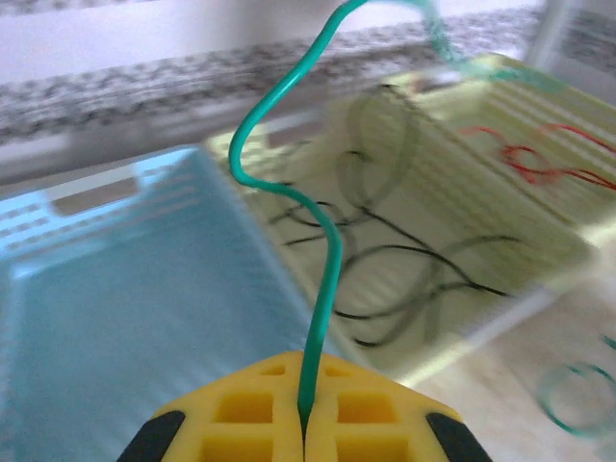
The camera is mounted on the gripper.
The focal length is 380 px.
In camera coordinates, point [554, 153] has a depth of 50cm.
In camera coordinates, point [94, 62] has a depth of 43cm.
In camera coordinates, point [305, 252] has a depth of 38cm.
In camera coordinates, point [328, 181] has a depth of 46cm.
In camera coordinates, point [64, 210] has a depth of 34cm.
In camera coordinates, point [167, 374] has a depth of 29cm.
